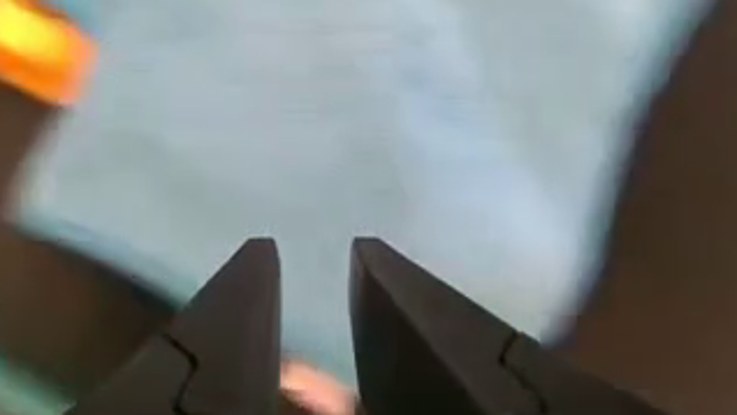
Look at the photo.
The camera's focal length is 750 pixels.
Need the closer of the surface at (610, 344) and the bright blue towel at (383, 26) to the camera.
=> The bright blue towel at (383, 26)
Need the closer of the surface at (323, 198) and the surface at (466, 351) to the camera.
=> The surface at (466, 351)
Need the closer of the surface at (103, 290) and the surface at (666, 195) to the camera.
=> The surface at (103, 290)
How far into the scene is the surface at (520, 158), counting from the camera?
=> 21.0cm
